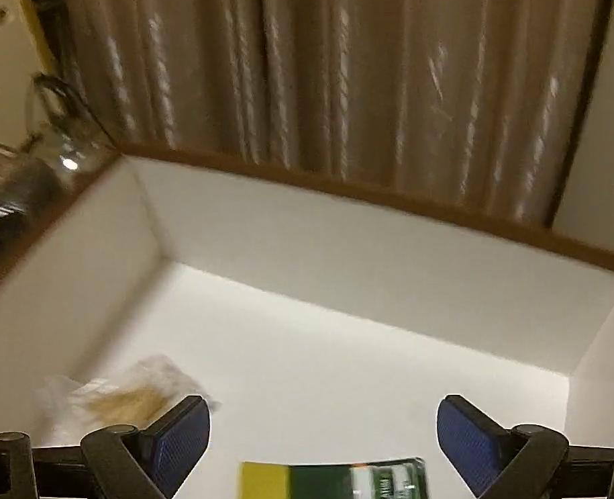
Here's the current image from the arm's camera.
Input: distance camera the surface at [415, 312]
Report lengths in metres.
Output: I'd say 0.33 m.
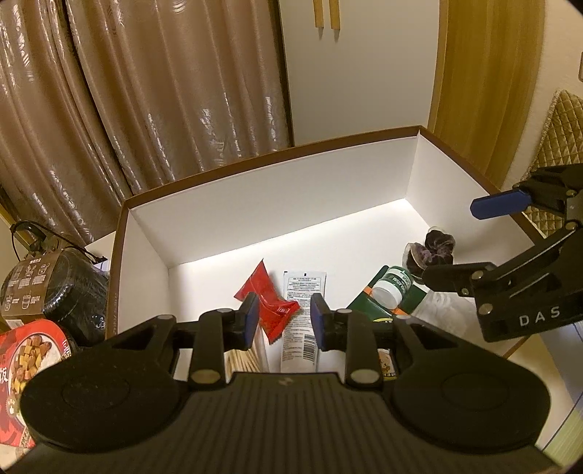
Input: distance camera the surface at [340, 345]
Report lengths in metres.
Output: I'd say 0.10 m.
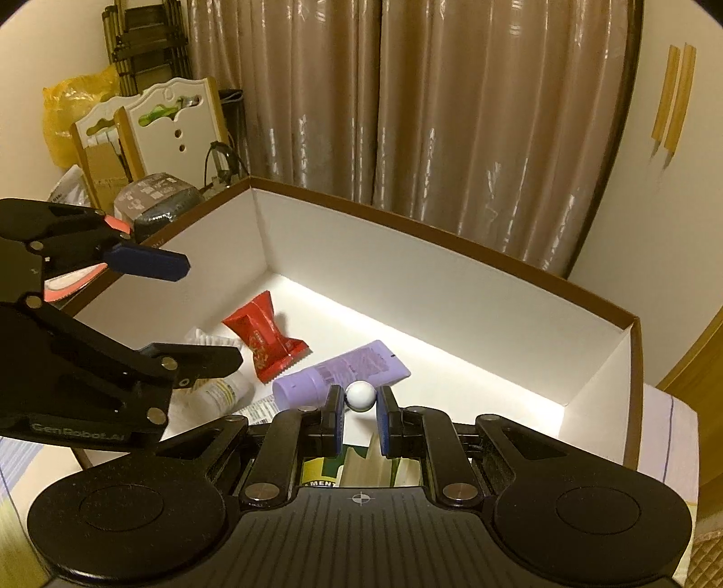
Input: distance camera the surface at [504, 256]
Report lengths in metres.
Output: I'd say 0.21 m.
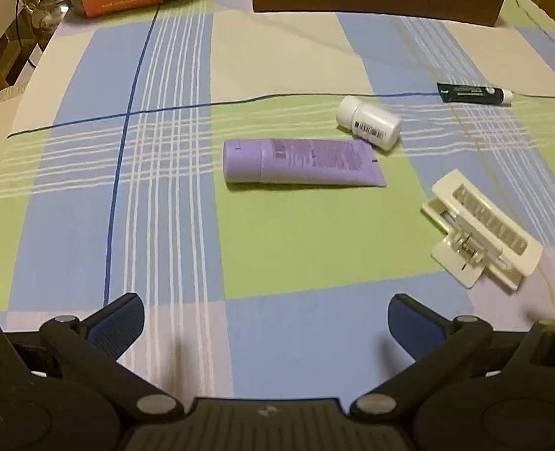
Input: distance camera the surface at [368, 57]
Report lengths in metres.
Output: I'd say 0.34 m.
